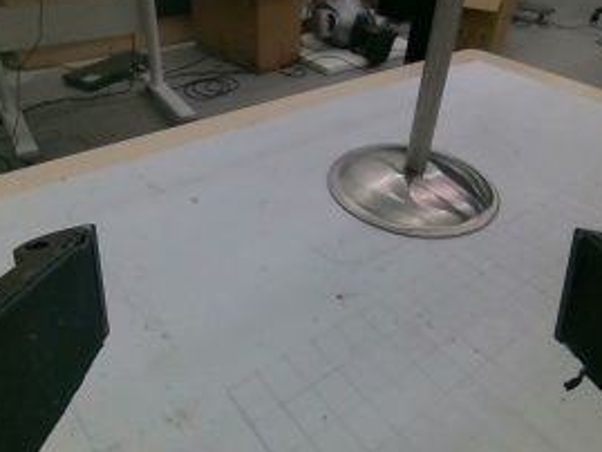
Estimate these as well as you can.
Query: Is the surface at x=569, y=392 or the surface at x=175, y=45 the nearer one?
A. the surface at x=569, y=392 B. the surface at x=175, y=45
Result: A
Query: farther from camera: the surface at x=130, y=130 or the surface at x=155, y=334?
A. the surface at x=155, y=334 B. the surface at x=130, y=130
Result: B
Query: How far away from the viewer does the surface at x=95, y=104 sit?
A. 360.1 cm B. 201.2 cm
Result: B
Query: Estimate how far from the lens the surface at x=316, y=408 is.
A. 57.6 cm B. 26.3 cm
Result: B
